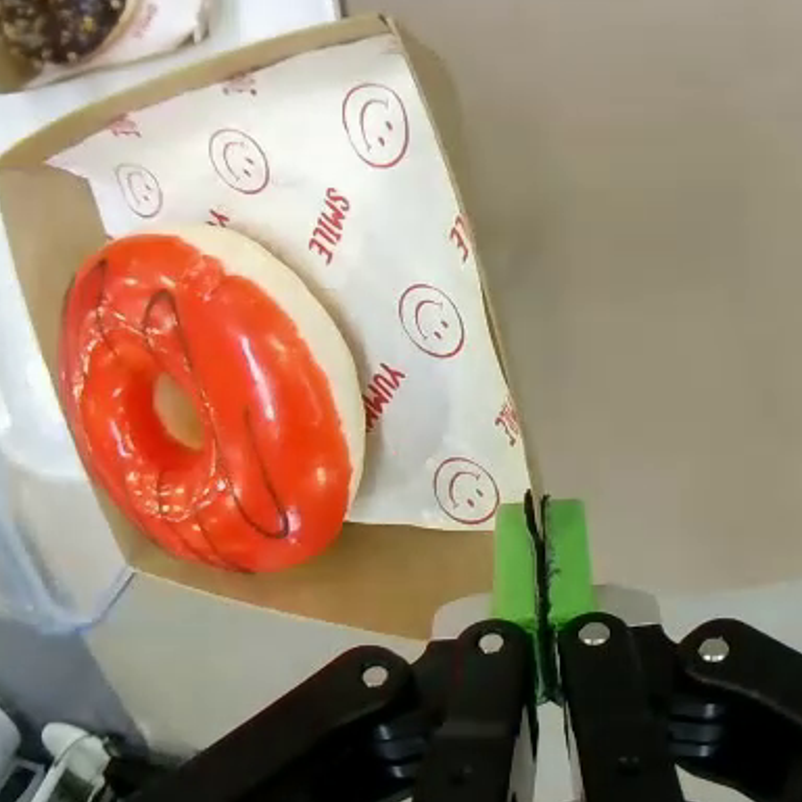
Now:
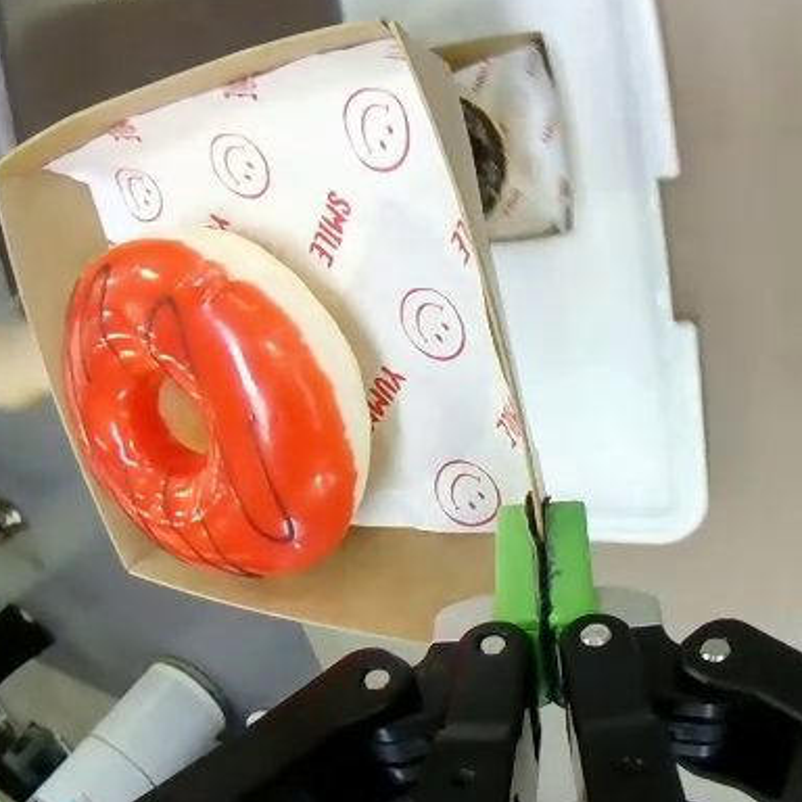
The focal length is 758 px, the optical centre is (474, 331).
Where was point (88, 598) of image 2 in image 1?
out of view
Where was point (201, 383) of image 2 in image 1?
moved
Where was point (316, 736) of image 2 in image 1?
on the gripper
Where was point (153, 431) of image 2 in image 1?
moved
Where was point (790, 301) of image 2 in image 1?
[530, 136]
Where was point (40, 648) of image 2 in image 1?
out of view
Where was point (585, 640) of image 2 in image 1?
on the gripper
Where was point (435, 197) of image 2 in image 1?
moved
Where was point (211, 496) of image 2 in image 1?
moved
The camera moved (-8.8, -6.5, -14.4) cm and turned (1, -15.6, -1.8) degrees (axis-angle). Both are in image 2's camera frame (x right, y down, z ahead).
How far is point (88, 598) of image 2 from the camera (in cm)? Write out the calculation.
Same point in image 1: out of view, so can't triangulate
Depth ≈ 291.7 cm
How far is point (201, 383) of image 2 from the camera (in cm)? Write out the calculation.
Same point in image 1: it moved, so can't triangulate
Depth ≈ 15.7 cm
